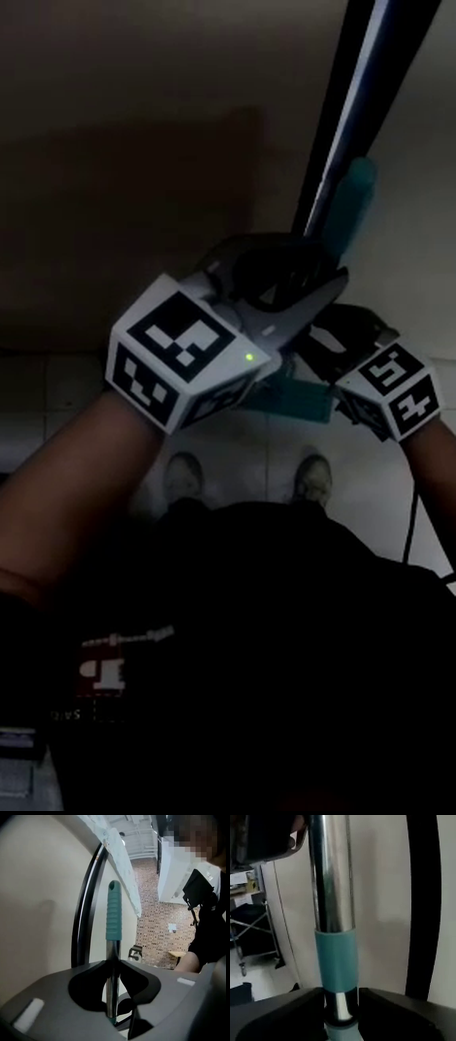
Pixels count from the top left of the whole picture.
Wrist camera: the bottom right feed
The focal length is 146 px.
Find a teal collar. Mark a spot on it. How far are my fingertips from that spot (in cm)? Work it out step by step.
Where the fingertips would meet: pixel (332, 987), depth ≈ 10.7 cm
Teal collar: pixel (337, 961), depth ≈ 8.5 cm
Forward = object depth - fingertip depth = 8.5 - 10.7 = -2.2 cm
Right of the fingertips ≈ 0.4 cm
Down from the fingertips ≈ -2.7 cm
Straight-line distance = √(forward² + right² + down²) = √((-2.2)² + 0.4² + (-2.7)²) = 3.5 cm
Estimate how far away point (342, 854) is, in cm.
7.6
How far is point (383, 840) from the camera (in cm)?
15.2
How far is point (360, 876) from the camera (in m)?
0.20
